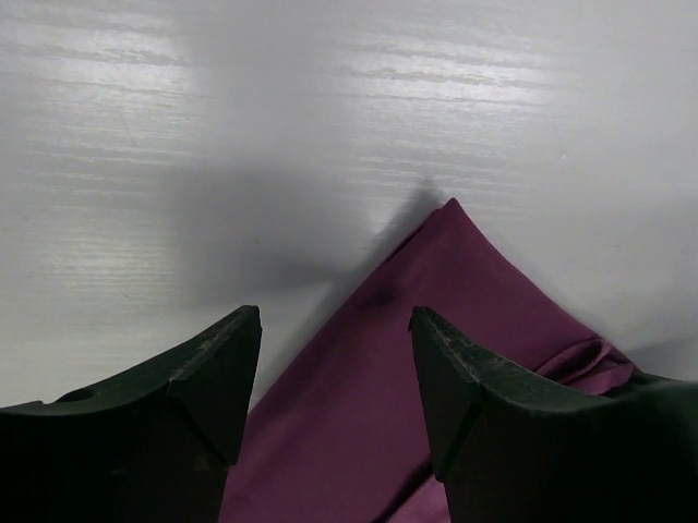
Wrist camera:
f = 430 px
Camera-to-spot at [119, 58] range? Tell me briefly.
Roughly 121 millimeters from the viewpoint.
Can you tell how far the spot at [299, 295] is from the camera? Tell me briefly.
165 millimeters, roughly.
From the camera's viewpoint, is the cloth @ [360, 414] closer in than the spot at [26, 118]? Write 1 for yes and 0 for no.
0
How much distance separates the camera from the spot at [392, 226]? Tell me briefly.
162 millimeters or so.
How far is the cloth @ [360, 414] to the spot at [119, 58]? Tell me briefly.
Just about 162 millimeters.
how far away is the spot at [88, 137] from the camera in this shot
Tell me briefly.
128 millimeters, roughly.
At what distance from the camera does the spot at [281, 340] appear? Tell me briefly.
Around 171 millimeters.
